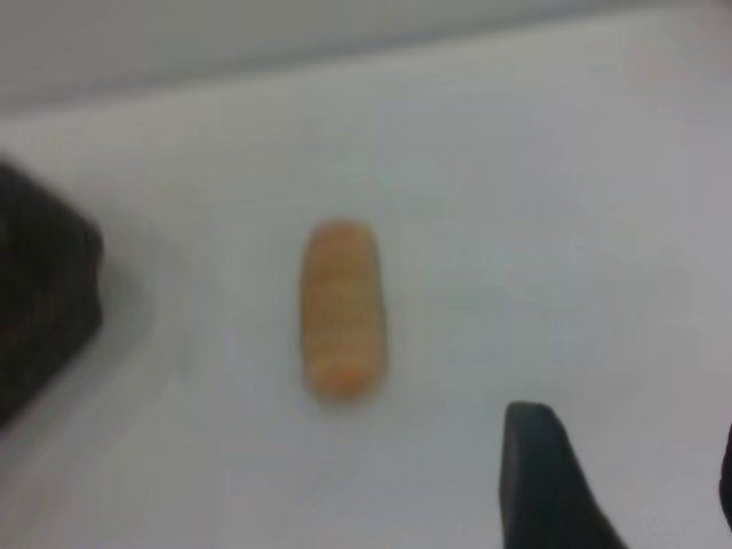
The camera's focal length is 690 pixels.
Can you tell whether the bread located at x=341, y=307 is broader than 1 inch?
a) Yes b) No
a
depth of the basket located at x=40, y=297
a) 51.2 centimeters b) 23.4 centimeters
a
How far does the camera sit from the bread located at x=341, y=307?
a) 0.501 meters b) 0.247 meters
a
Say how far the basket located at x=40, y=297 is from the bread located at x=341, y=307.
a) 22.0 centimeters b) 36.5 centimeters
a
